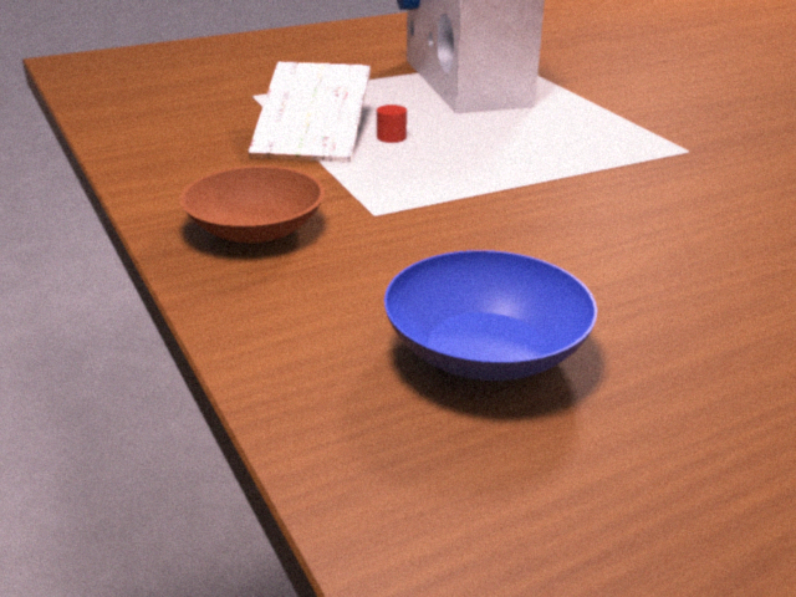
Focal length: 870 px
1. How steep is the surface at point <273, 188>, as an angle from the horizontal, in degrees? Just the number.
49
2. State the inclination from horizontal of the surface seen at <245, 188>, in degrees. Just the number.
49
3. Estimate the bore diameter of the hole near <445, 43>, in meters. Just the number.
0.051
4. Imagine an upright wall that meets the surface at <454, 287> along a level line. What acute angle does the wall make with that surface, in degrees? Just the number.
45
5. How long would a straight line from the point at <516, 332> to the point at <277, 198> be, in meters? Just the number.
0.220
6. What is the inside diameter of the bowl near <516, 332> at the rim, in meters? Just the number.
0.107
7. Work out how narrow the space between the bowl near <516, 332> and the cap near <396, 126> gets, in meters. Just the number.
0.246
